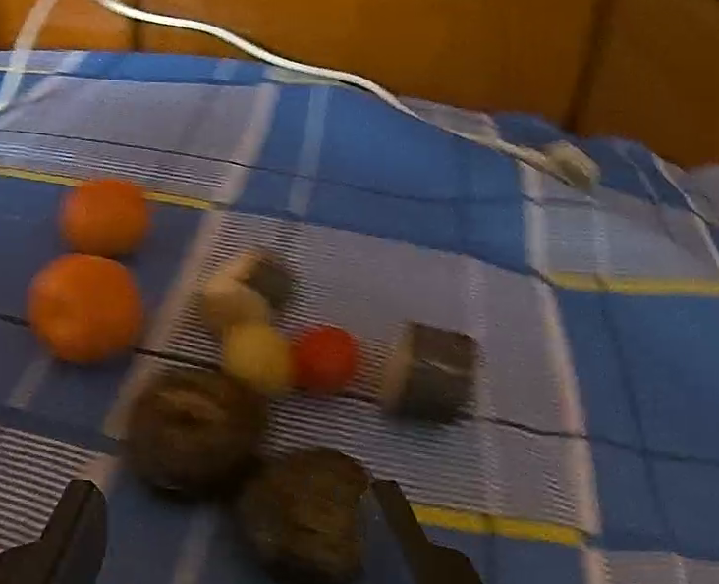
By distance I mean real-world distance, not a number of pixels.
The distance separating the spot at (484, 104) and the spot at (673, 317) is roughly 26.8 centimetres.
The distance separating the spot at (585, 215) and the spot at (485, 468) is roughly 17.4 centimetres.
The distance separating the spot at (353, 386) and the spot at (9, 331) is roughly 13.7 centimetres.
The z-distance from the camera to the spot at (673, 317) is 28.9 centimetres.
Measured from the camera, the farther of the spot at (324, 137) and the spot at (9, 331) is the spot at (324, 137).
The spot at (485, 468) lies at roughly 20.7 centimetres from the camera.
